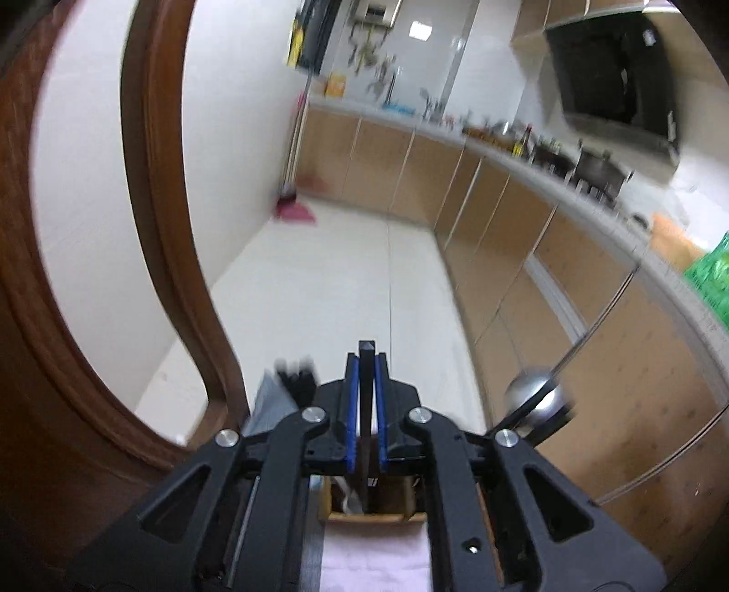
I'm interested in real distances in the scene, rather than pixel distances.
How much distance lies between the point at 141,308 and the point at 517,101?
101.41 inches

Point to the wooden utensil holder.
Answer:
(365,515)

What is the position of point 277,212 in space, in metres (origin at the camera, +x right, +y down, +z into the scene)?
(-0.577, -0.490, 1.690)

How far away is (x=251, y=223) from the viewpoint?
4.428ft

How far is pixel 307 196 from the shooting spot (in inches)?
81.50

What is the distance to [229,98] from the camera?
71.9 cm

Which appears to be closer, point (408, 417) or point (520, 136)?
point (408, 417)

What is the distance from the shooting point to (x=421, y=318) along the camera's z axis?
129.7 centimetres

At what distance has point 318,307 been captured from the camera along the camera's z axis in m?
1.183

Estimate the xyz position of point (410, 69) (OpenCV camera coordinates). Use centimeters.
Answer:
(36.3, -183.5, 178.7)

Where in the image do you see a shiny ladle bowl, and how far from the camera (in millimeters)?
(523,389), 219 millimeters

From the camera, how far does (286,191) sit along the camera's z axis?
1674 millimetres

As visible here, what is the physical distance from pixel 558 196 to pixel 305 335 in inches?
41.04

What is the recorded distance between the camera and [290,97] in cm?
124.7

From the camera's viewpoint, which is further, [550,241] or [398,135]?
[398,135]

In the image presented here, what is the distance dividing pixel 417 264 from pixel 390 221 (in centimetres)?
58.7

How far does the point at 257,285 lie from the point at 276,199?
28.95 inches

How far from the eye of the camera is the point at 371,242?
1.764 m

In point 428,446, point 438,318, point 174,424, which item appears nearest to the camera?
point 428,446
